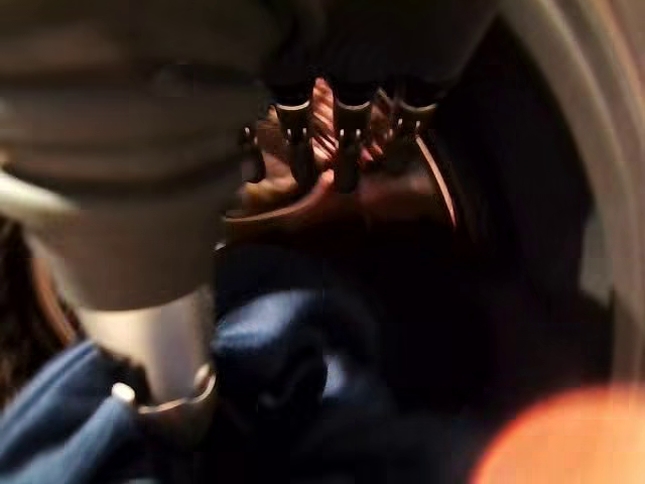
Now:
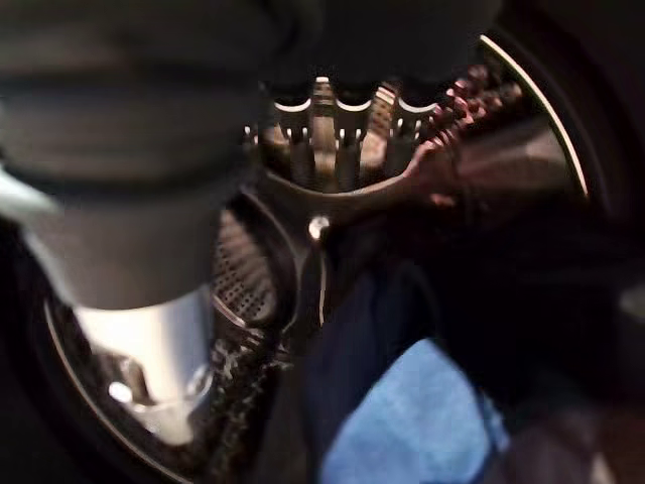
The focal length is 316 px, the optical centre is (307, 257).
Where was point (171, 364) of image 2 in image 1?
moved
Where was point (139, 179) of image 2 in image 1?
on the gripper
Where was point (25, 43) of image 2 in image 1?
on the gripper
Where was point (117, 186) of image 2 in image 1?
on the gripper
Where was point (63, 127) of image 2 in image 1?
on the gripper
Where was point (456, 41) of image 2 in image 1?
on the gripper
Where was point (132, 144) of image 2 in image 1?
on the gripper
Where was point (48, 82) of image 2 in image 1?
on the gripper
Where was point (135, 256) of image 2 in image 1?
on the gripper
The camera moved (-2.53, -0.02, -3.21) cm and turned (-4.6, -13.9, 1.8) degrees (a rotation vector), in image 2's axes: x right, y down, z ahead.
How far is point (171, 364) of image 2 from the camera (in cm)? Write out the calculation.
In image 1: it moved, so can't triangulate
Depth ≈ 10.2 cm
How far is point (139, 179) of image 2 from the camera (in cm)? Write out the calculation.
In image 1: it moves with the camera, so can't triangulate
Depth ≈ 6.2 cm
